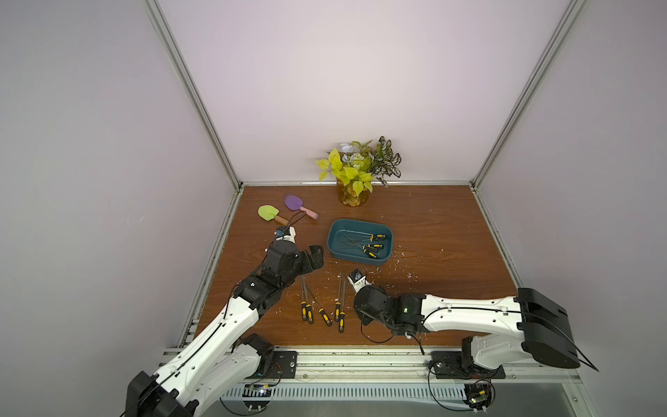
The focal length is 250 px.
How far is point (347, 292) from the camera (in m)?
0.90
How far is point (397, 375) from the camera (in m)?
0.74
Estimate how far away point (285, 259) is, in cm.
59.1
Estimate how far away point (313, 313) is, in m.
0.85
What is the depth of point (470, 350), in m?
0.65
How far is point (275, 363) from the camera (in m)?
0.75
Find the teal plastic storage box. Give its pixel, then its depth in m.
(364, 244), 1.009 m
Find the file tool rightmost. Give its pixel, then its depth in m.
(377, 236), 1.010 m
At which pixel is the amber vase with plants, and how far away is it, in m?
(353, 187), 0.965 m
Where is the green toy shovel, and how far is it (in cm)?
(268, 212), 113.4 cm
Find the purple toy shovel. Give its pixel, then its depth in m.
(293, 202), 1.171 m
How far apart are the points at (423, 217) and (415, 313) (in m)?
0.64
